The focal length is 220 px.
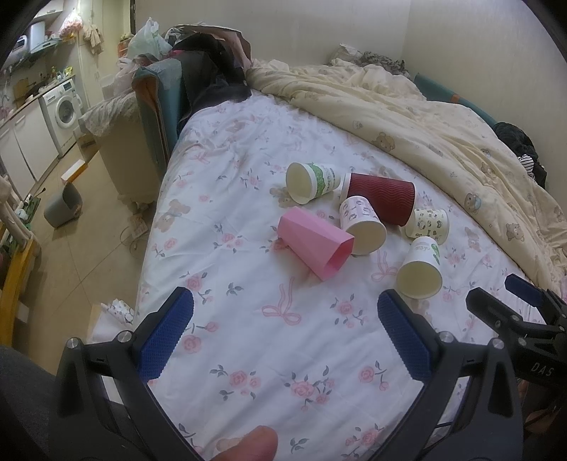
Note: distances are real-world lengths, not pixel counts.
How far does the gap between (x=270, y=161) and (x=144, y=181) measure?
62.1 centimetres

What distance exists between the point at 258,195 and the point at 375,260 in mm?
224

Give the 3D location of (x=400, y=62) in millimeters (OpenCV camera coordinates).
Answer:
(899, -1279, 1149)

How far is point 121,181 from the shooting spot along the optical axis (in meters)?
0.73

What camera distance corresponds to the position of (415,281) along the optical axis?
263 millimetres

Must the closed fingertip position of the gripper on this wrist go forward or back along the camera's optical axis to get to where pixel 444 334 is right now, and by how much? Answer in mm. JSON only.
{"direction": "back", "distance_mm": 69}

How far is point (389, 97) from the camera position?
76.3cm

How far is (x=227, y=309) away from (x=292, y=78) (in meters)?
0.83

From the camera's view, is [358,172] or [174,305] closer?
[174,305]

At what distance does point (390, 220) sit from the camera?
1.161 feet

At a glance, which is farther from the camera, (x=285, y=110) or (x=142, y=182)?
(x=142, y=182)

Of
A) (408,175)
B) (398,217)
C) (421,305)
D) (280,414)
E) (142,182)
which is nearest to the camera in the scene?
(280,414)

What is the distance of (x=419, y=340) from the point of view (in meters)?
0.07

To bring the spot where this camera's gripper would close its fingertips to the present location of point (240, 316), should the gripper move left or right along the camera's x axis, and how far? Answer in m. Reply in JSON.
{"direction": "left", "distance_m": 0.052}

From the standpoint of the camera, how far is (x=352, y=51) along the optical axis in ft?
3.76

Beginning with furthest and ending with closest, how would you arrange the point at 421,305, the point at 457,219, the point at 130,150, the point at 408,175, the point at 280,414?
1. the point at 130,150
2. the point at 408,175
3. the point at 457,219
4. the point at 421,305
5. the point at 280,414

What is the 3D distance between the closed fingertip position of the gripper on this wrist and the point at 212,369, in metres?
0.14

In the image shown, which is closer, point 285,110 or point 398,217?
point 398,217

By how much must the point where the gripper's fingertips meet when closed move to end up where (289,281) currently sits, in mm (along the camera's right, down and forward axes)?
(6, 35, 151)

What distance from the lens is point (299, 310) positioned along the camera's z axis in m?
0.26

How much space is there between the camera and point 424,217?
32.7 cm

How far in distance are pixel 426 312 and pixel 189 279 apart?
13.28 inches

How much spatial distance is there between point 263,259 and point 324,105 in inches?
21.66

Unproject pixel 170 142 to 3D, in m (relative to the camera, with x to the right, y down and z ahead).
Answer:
(-0.285, -0.213, 0.460)

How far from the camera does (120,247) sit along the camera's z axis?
795 mm

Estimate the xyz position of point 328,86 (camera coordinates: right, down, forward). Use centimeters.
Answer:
(15.6, -50.7, 65.9)

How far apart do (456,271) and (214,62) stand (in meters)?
1.22
